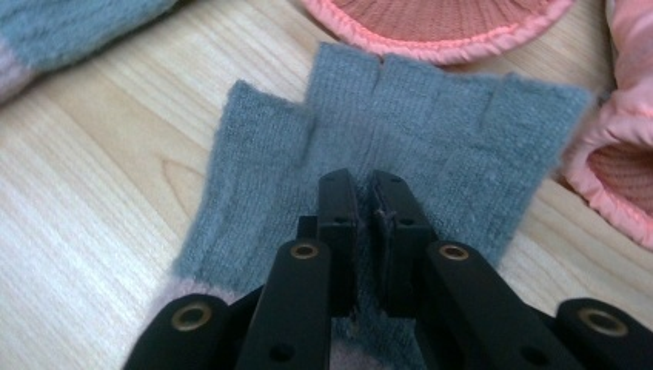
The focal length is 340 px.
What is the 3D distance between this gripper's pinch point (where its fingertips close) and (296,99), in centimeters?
4.9

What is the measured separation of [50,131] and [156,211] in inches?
2.03

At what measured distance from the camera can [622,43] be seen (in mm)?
132

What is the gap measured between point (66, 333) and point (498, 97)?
0.143m

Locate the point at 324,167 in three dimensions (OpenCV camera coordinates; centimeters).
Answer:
(0.0, -0.5, 9.6)

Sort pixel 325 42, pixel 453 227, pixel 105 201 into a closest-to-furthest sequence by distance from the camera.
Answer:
pixel 453 227
pixel 105 201
pixel 325 42

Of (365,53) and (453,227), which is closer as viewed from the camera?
(453,227)

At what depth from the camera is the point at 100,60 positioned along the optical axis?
0.433 feet

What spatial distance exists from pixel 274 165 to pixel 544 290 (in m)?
0.100

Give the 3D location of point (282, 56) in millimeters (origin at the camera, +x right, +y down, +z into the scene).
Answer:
(-18, -53, 139)

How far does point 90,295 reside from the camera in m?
0.103

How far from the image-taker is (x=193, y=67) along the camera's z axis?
5.27 inches

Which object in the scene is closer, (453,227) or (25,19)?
(453,227)

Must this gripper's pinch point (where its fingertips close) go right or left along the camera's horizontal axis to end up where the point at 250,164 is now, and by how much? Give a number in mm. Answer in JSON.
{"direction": "left", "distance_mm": 30}

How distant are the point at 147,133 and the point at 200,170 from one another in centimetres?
2.5

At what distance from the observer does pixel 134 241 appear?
0.109m

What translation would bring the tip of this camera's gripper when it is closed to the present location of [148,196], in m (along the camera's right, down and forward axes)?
(-0.070, -0.002, 0.002)

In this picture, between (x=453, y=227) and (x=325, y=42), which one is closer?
(x=453, y=227)

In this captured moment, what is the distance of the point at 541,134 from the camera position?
0.088 m

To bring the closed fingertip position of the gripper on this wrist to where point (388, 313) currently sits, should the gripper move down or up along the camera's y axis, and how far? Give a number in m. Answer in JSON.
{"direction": "down", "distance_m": 0.022}

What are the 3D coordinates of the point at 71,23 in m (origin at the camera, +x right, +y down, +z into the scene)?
(-0.095, -0.060, 0.124)

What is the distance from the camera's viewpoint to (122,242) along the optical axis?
0.109m

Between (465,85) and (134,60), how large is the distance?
124mm

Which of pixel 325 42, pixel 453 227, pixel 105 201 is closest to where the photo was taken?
pixel 453 227

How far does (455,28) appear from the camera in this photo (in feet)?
0.405

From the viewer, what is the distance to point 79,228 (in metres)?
0.109
